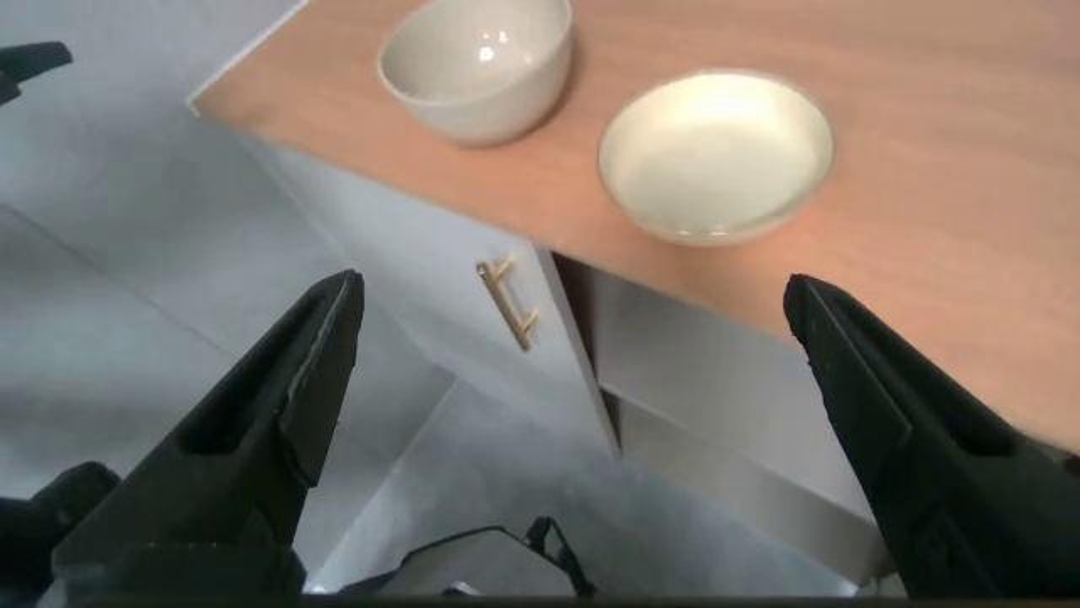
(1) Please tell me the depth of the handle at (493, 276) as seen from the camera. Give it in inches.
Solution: Approximately 18.9 in
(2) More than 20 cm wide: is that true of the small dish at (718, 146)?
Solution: No
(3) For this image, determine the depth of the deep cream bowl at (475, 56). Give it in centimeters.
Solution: Approximately 46.3 cm
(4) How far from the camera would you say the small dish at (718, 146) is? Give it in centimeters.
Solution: Approximately 37.3 cm
